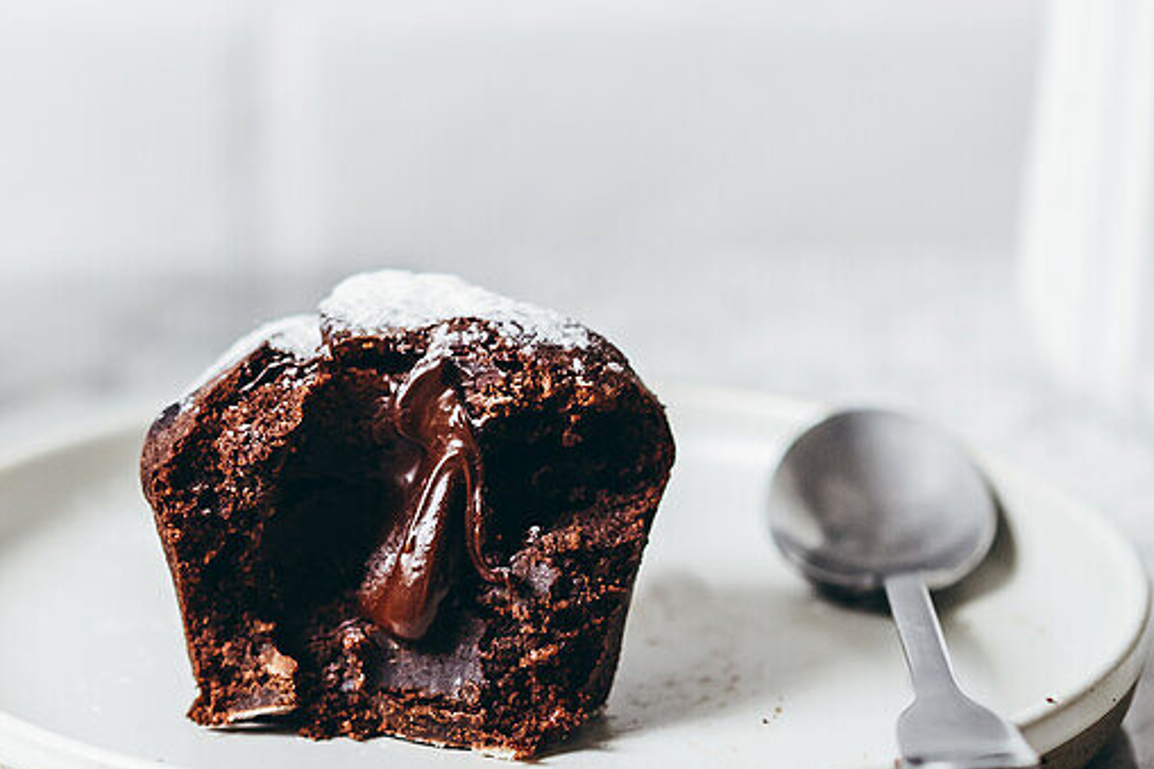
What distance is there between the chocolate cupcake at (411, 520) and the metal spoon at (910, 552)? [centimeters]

8.3 cm

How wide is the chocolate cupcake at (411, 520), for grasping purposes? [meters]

0.068 m

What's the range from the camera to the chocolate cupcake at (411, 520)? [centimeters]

52.1 cm

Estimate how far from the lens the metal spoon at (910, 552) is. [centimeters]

56.1 cm

